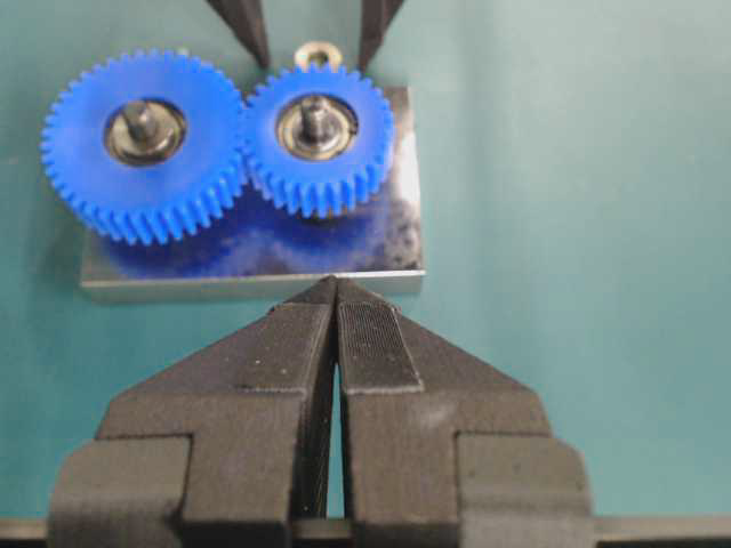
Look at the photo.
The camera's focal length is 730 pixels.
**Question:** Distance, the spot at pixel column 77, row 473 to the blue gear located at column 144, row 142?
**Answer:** 23.5 centimetres

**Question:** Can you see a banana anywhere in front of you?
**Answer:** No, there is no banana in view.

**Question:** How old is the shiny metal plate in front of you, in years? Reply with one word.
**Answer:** Unknown

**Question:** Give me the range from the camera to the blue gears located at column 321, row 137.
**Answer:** 28.9 centimetres

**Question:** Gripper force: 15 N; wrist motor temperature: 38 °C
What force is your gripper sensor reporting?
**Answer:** My gripper sensor is reporting a force of 15 N.

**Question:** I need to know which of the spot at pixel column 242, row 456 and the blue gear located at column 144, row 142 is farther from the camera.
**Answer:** the blue gear located at column 144, row 142

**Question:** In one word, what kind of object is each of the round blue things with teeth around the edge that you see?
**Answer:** Gear

